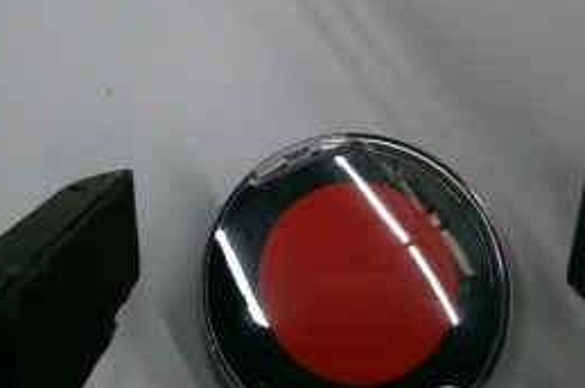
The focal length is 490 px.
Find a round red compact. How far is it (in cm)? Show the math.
Position in the image: (355, 285)
Opposite edges: (204, 280), (509, 280)
Apparent size = 509 − 204 = 305 px
Actual size ≈ 6.2 cm
Distance = focal length × actual size / apparent size = 490 × 6.2 / 305 = 10.0 cm
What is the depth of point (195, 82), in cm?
12.4
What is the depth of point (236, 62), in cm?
12.6
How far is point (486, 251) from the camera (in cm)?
9.9
